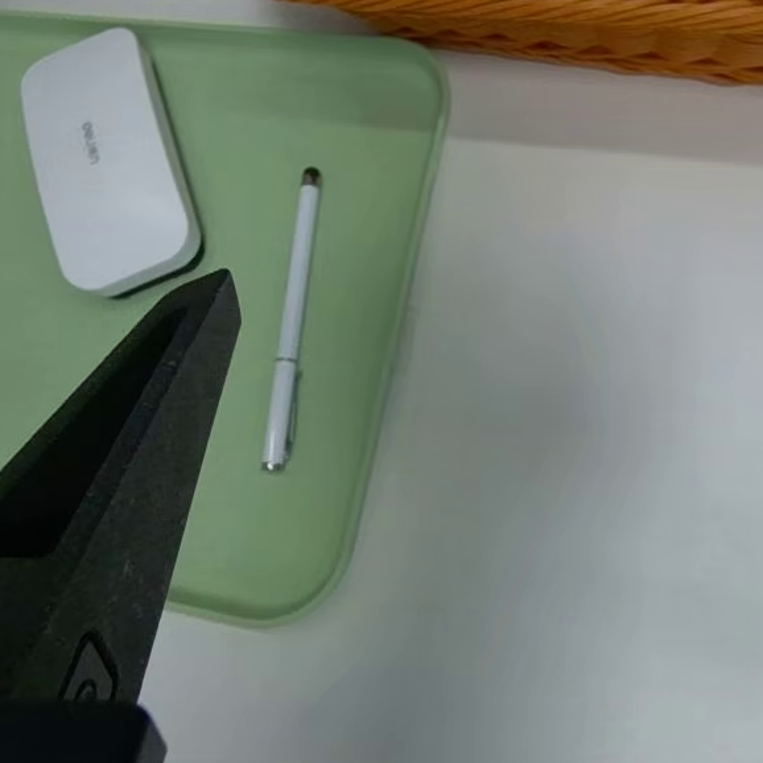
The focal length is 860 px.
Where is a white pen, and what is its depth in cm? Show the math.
Location: (284, 390)
Edge pixels: (275, 470), (313, 167)
Size in pixels = √((313 - 275)² + (470 - 167)²) = 305 px
Actual size ≈ 13.7 cm
Distance from the camera = focal length × actual size / size in pixels = 860 × 13.7 / 305 = 38.6 cm
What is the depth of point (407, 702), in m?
0.323
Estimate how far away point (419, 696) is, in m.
0.323
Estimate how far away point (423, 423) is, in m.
0.355
